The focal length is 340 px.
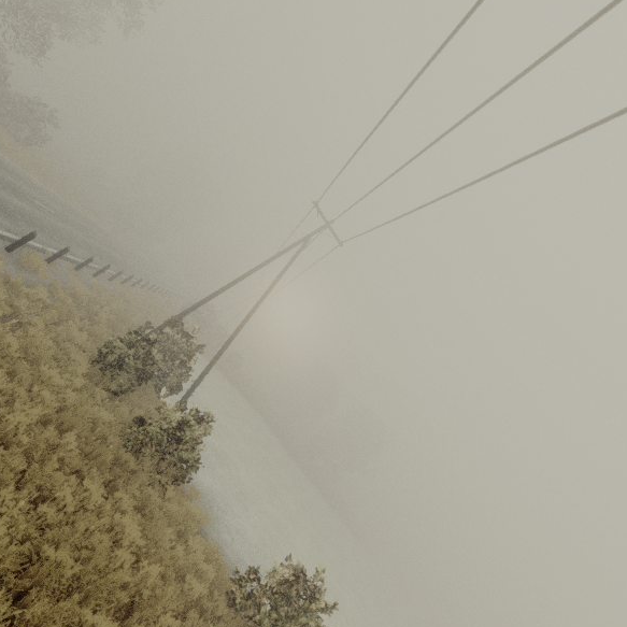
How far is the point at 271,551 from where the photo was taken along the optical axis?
50.8 ft

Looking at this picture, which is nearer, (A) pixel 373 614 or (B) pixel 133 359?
(B) pixel 133 359

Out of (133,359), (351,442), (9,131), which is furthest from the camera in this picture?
(351,442)

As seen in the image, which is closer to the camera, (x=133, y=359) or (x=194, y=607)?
(x=194, y=607)

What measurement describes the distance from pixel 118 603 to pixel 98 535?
117cm

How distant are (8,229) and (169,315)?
19618 millimetres

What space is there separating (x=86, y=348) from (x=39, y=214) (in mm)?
10339

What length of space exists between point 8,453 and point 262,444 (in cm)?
2924

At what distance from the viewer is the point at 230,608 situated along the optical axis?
8.40m

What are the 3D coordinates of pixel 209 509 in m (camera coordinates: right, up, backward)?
(-3.74, -7.02, -12.42)

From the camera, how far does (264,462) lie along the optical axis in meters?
27.8

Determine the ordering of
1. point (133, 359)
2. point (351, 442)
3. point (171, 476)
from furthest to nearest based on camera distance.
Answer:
point (351, 442), point (133, 359), point (171, 476)

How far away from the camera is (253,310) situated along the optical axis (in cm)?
1831

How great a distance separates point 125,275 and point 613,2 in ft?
95.3

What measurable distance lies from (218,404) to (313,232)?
16.3 metres

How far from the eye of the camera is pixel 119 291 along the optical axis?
2159cm

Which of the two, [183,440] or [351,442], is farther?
[351,442]
